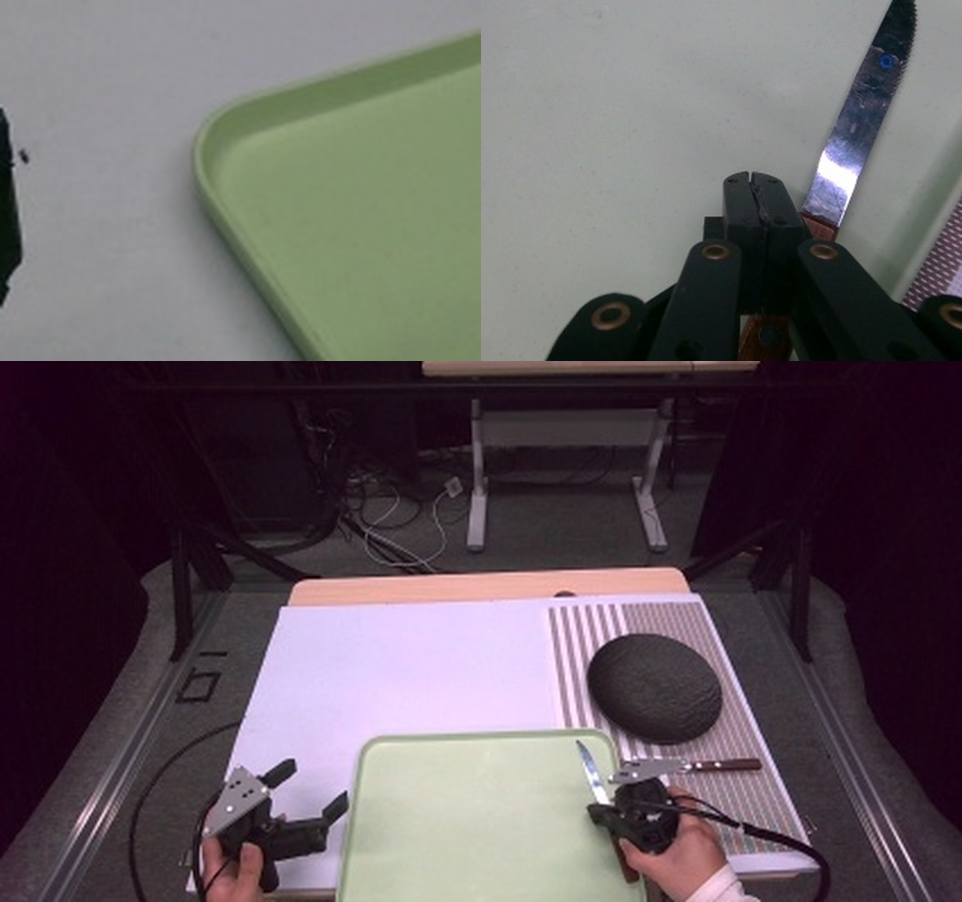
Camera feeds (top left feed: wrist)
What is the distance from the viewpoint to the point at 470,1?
0.32 meters

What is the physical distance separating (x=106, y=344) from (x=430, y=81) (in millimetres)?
162

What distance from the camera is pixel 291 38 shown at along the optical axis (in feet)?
0.94

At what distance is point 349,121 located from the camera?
9.64 inches

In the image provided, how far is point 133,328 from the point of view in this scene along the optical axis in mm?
185

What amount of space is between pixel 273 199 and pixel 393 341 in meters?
0.06

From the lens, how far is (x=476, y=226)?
8.42 inches

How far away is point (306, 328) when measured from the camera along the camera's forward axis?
174 mm

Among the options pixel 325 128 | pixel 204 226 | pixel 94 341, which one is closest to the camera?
pixel 94 341

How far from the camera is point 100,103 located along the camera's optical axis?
0.25 meters

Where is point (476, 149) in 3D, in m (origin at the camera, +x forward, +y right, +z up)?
(0.240, 0.087, 0.011)

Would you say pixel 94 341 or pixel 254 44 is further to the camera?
pixel 254 44

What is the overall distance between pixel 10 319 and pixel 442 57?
0.19 metres

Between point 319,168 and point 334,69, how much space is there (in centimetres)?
6.2

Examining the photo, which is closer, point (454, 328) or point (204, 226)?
point (454, 328)

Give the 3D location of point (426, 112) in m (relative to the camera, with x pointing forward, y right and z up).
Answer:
(0.252, 0.072, 0.026)

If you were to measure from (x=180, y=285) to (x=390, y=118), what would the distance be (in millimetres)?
105

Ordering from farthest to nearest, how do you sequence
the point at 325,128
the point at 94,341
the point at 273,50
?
the point at 273,50
the point at 325,128
the point at 94,341

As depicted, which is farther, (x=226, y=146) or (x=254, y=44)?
(x=254, y=44)

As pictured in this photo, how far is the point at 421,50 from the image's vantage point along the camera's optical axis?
0.26m

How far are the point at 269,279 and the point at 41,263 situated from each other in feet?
0.22

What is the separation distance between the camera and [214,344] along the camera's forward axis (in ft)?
0.60

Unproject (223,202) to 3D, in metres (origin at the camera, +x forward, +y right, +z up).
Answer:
(0.202, -0.005, -0.006)
